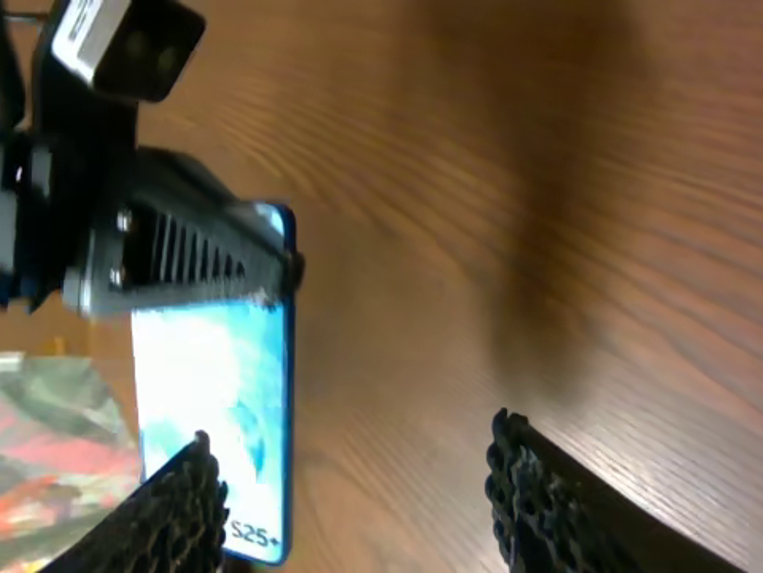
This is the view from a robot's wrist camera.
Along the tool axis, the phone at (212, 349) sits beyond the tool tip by 110 mm.
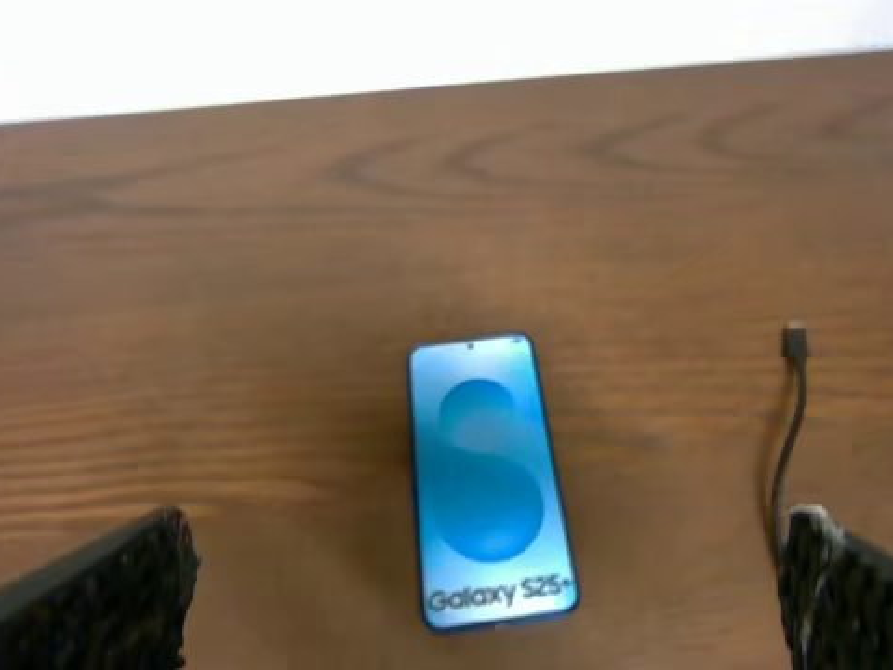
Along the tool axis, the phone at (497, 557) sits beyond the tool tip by 146 mm.
